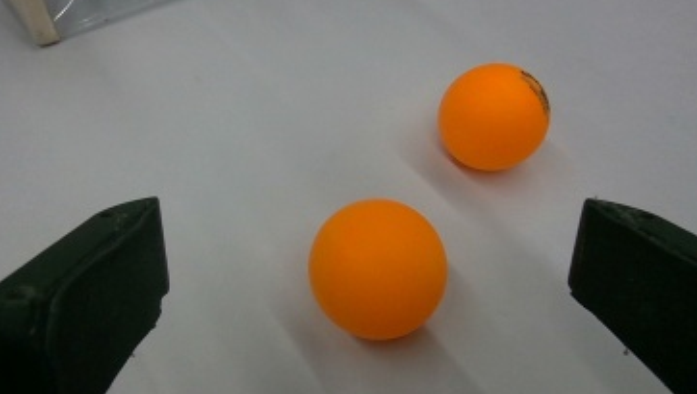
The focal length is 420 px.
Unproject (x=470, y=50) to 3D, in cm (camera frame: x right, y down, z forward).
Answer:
(6.2, -7.5, 21.4)

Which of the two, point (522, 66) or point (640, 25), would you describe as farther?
point (640, 25)

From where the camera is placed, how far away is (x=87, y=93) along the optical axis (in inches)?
7.32

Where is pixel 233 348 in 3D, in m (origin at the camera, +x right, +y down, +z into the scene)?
(-0.035, 0.047, 0.128)

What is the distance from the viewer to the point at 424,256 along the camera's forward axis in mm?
109

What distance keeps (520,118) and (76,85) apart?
0.193 meters

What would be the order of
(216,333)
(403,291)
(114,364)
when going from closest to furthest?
(114,364), (403,291), (216,333)

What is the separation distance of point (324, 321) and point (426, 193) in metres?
0.063

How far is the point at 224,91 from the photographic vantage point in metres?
0.190

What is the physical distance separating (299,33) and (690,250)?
0.193 metres

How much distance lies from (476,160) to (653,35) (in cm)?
15.6

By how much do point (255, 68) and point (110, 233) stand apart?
0.149m

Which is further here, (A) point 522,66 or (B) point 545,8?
(B) point 545,8

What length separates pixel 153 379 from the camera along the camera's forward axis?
0.122 metres

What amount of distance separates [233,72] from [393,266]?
0.137m

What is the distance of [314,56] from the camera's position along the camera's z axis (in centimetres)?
20.7

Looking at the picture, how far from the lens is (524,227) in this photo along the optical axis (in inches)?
6.17

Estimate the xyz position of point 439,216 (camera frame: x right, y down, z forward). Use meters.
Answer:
(0.034, 0.007, 0.158)

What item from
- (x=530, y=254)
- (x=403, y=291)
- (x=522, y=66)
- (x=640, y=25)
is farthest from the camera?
(x=640, y=25)

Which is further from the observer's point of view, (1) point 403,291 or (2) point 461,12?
(2) point 461,12

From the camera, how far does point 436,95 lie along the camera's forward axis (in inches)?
7.67

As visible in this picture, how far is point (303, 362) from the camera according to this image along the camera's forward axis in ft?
0.415

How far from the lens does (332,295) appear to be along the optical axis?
0.113m
